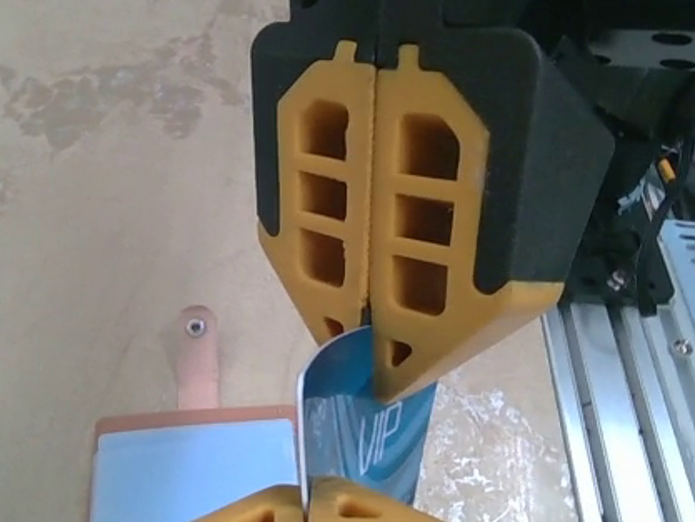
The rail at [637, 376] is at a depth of 37.4cm.
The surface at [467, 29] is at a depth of 9.5cm.
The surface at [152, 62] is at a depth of 51.5cm.
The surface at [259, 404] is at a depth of 34.1cm.
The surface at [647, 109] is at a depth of 35.9cm.
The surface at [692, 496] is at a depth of 33.3cm.
